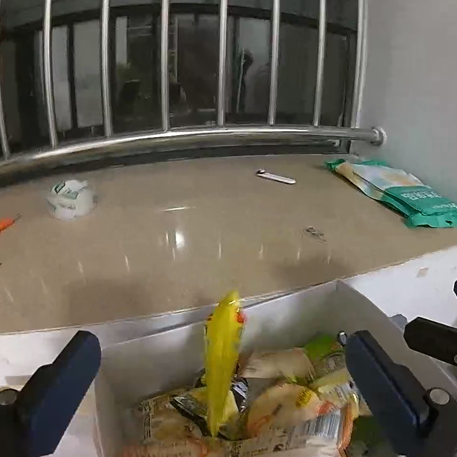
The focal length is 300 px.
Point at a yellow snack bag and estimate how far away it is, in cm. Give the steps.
Location: (224, 357)
Edges: (204, 360), (236, 366)
Span in pixels = sqrt((236 - 204)**2 + (366 - 360)**2) = 33 px
Real span ~ 2.6 cm
Depth = focal length * real span / span in pixels = 300 * 2.6 / 33 = 23.6 cm
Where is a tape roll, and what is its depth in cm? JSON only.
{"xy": [72, 200], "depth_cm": 45.6}
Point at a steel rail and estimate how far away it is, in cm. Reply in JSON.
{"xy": [134, 144], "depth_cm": 59.7}
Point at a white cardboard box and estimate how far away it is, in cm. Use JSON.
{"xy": [379, 321], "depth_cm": 28.7}
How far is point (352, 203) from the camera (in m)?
0.542
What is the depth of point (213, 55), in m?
0.586
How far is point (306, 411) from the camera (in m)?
0.230
